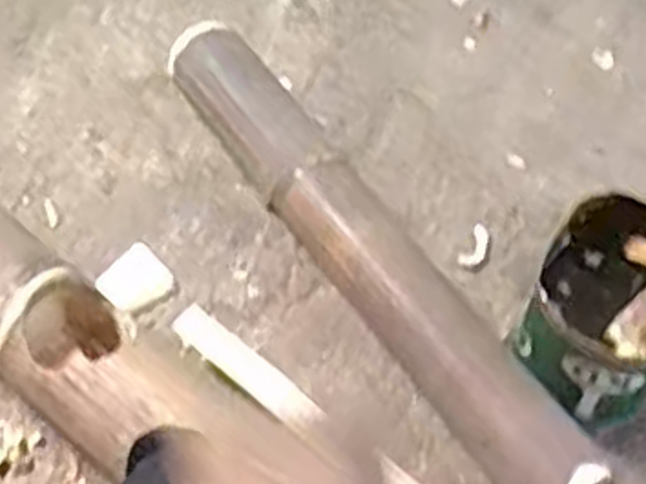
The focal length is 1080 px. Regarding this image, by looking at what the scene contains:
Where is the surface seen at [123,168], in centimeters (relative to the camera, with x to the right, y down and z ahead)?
(-14.7, -5.4, 80.2)

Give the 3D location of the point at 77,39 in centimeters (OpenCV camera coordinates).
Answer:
(-19.3, -15.9, 86.2)

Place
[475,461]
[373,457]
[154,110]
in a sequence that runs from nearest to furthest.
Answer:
[373,457], [475,461], [154,110]

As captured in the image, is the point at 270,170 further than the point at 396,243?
Yes

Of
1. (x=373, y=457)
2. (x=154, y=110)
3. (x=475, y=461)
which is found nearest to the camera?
(x=373, y=457)

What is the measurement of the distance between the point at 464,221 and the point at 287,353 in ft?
0.522

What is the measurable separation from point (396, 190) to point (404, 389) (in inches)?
6.02

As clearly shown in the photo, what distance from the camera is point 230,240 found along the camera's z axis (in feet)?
2.494

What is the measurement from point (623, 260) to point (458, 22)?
0.281 meters

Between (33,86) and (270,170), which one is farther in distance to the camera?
(33,86)

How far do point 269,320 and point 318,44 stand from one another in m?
0.238

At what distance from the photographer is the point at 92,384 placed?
1.972 feet

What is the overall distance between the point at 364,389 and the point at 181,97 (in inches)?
10.81

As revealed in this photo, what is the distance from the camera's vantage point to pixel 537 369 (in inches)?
25.32

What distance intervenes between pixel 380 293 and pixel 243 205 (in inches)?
5.63

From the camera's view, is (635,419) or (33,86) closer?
(635,419)

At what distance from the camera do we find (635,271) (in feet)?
2.100

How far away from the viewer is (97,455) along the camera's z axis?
600 mm

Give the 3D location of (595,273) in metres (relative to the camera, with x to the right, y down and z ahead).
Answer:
(0.160, 0.018, 0.638)

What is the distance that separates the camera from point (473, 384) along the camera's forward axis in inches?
25.18

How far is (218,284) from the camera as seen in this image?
0.748m

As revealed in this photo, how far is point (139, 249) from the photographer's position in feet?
2.496

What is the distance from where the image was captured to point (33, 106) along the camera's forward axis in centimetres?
83.2
